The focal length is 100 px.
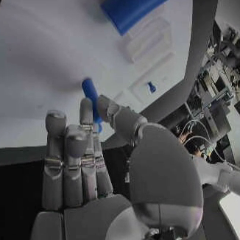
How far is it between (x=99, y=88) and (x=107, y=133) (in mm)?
218

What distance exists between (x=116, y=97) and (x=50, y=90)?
0.137m

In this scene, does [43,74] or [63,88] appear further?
[63,88]

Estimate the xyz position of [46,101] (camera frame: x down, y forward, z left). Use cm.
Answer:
(-2.6, 12.0, 10.7)

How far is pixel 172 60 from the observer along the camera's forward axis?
19.7 centimetres

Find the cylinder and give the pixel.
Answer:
(136, 0)

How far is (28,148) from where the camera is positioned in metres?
0.178

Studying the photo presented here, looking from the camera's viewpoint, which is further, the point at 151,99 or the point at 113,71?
the point at 151,99

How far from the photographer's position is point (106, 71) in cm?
15.0

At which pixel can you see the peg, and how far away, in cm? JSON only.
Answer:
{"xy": [91, 96], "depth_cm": 11.9}

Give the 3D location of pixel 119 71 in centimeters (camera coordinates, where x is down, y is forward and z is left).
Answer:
(-6.6, 16.3, 0.1)

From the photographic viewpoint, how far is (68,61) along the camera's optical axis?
0.102 meters

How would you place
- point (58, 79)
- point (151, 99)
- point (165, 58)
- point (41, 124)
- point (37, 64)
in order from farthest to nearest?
point (151, 99), point (165, 58), point (41, 124), point (58, 79), point (37, 64)

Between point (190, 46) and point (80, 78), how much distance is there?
0.829 feet

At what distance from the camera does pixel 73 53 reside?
99 mm

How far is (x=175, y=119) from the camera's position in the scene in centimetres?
134.6

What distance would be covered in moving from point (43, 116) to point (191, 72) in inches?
17.05

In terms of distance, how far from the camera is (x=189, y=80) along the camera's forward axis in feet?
1.122

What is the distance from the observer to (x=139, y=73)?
0.620 ft
